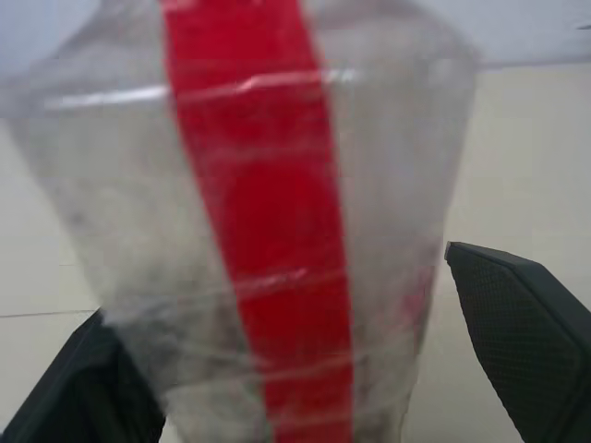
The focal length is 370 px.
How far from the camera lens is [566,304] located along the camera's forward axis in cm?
6.4

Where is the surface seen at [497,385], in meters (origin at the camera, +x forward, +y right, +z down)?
(0.077, 0.043, 0.035)

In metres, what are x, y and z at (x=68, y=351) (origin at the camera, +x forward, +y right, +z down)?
(0.063, -0.040, 0.023)

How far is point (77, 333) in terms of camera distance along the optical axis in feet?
0.22

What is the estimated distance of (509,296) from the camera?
0.07 m

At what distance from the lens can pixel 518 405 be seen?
67 millimetres

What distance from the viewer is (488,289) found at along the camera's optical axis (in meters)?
0.08

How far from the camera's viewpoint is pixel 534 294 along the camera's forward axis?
0.07 meters

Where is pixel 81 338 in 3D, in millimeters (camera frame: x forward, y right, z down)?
(66, -39, 21)

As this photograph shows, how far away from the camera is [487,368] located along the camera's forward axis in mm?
81

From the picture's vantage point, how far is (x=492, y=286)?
7.5 cm

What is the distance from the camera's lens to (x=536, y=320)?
65mm
